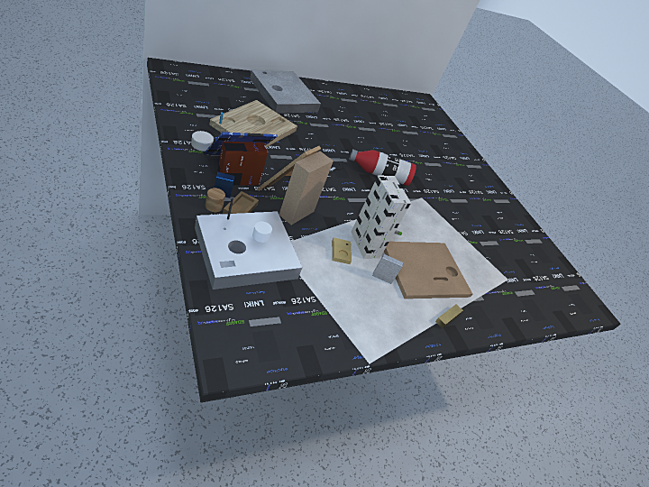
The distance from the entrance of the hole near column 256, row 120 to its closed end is 1.6 cm.
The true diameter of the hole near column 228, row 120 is 3.3 cm.
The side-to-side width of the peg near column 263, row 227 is 3.5 cm.
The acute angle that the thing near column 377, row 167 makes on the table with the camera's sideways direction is 8°.
